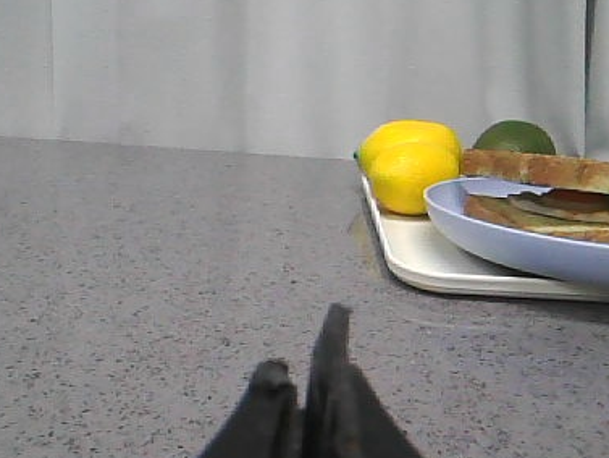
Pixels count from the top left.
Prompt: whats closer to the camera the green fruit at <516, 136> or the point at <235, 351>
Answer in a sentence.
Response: In the comparison between the green fruit at <516, 136> and the point at <235, 351>, the closer to the camera is the point at <235, 351>.

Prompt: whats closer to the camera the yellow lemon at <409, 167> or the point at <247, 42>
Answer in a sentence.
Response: In the comparison between the yellow lemon at <409, 167> and the point at <247, 42>, the closer to the camera is the yellow lemon at <409, 167>.

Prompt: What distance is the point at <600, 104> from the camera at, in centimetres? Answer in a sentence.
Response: The z-distance from the camera to the point at <600, 104> is 77.7 cm.

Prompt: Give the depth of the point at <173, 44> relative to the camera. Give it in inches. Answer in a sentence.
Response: The camera is separated from the point at <173, 44> by 29.5 in.

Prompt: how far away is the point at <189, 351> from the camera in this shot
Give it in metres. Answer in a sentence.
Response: Measured from the camera, the point at <189, 351> is 0.370 m away.

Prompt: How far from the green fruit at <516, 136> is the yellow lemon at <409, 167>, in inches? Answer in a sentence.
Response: Going straight from the yellow lemon at <409, 167> to the green fruit at <516, 136> covers 4.4 in.

